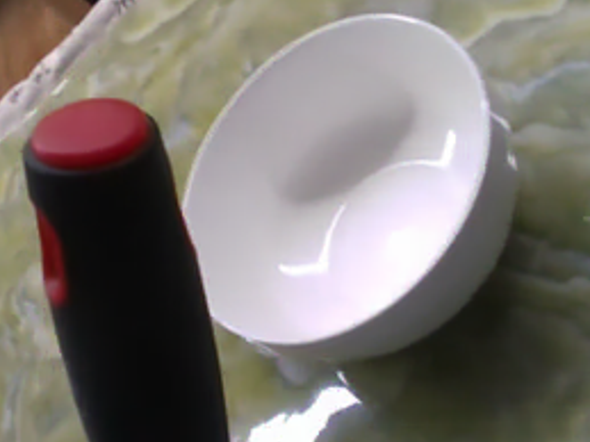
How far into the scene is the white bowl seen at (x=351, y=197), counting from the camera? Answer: I'd say 58.4 centimeters.
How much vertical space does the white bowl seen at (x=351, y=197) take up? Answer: It's 8.0 centimeters tall.
